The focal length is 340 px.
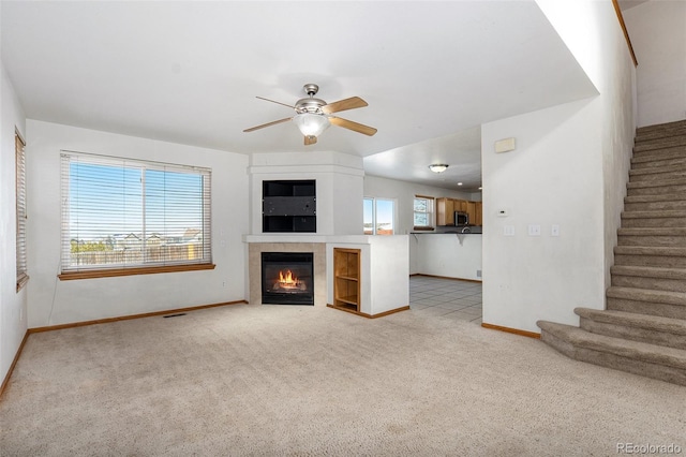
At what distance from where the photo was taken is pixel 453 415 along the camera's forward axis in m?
2.12

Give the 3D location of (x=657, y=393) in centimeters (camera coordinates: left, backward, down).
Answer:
(-221, -240, 115)

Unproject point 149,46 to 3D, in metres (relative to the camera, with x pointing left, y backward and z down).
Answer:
(1.35, -2.38, -1.27)

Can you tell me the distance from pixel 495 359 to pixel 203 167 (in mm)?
4583

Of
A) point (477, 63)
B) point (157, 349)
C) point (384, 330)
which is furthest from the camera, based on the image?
point (384, 330)

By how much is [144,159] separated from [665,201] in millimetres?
6452

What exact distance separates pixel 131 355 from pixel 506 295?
3.93m

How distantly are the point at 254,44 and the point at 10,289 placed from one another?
112 inches

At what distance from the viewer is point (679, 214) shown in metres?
3.58

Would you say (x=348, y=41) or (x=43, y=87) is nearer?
(x=348, y=41)

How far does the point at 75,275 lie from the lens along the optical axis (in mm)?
4152

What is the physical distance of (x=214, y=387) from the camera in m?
2.52

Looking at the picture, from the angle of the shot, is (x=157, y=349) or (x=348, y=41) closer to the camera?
(x=348, y=41)

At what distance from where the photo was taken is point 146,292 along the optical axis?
469 centimetres

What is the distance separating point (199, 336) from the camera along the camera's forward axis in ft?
12.3

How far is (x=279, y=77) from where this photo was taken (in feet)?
9.29

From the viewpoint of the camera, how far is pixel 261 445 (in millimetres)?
1841

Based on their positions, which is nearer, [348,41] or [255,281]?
[348,41]

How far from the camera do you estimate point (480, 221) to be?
10820mm

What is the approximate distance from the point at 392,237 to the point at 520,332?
6.59 ft

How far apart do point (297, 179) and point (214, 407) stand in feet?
12.3

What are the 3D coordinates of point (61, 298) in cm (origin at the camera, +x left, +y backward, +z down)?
(337, -410, 84)

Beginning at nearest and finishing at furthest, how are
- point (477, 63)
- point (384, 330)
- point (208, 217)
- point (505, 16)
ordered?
point (505, 16) < point (477, 63) < point (384, 330) < point (208, 217)
